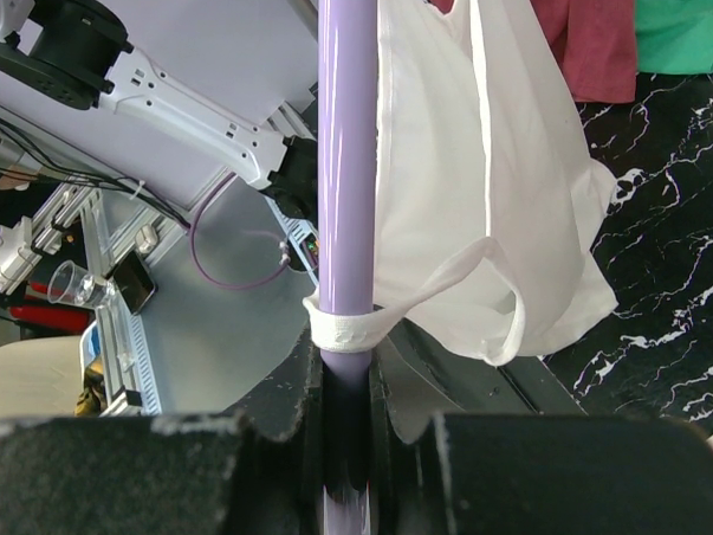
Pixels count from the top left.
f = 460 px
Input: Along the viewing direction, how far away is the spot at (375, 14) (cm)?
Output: Approximately 9.2 cm
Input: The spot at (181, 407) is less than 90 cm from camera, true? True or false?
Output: True
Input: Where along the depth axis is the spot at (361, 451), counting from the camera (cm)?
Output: Approximately 10.7 cm
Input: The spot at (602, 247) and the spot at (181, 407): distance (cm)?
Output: Approximately 62.2 cm
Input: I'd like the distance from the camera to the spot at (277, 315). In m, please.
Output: Approximately 0.672 m
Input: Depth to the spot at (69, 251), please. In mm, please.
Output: Approximately 1210 mm
